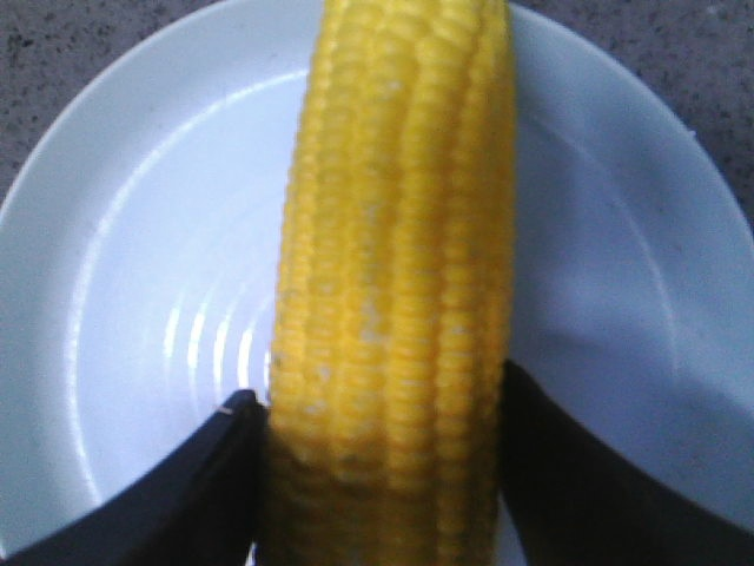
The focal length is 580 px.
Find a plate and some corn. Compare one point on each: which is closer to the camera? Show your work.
Plate: at (139, 221), depth ≈ 15.6 cm
Corn: at (396, 274), depth ≈ 9.8 cm
Depths: 9.8 < 15.6
Closer to the camera: corn
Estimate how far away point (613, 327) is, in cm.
14.1
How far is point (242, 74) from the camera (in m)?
0.149
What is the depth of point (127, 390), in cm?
15.5
